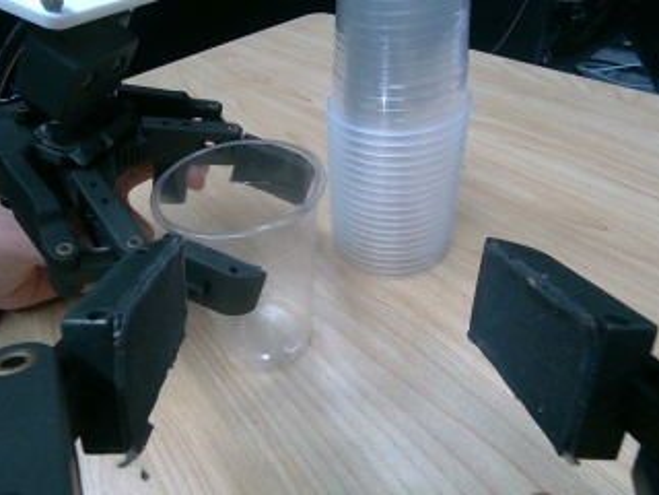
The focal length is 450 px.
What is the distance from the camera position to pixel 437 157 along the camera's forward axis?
8.40 inches

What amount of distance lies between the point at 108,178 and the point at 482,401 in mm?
191

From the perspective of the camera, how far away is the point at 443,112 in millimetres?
203

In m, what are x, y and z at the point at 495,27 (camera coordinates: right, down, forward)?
(0.521, -0.695, 1.467)

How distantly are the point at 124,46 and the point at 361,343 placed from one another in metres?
0.178

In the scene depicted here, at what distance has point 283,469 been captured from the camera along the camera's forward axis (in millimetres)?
186

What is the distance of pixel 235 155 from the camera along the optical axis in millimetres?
204

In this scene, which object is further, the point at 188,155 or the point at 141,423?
the point at 188,155

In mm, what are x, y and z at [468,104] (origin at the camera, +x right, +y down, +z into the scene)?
(63, -66, 213)

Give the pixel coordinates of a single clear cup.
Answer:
(289, 281)

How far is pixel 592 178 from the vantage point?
0.321 metres

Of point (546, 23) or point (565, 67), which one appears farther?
point (565, 67)

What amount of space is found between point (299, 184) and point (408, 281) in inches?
3.60

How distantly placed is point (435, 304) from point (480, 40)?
1.509 meters

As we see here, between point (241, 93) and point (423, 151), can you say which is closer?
point (423, 151)

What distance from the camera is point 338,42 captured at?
0.202m

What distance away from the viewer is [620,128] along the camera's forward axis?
365 mm

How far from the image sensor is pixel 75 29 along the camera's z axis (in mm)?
173
